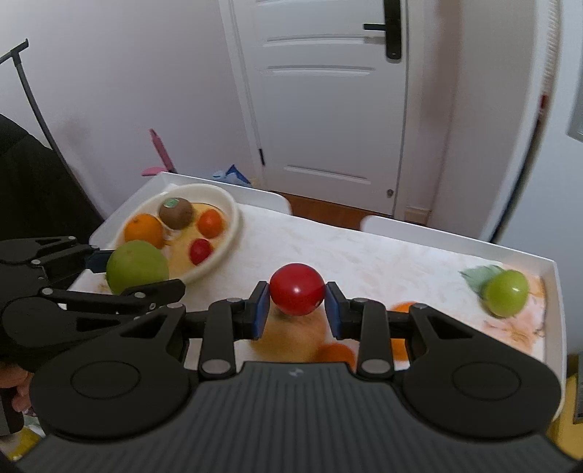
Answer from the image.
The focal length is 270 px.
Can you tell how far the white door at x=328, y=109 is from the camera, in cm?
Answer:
Approximately 113.1 centimeters.
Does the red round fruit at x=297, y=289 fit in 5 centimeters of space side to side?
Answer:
Yep.
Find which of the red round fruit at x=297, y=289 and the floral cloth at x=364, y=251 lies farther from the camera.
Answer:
The floral cloth.
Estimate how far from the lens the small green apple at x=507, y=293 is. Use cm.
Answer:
Approximately 20.7 centimeters.
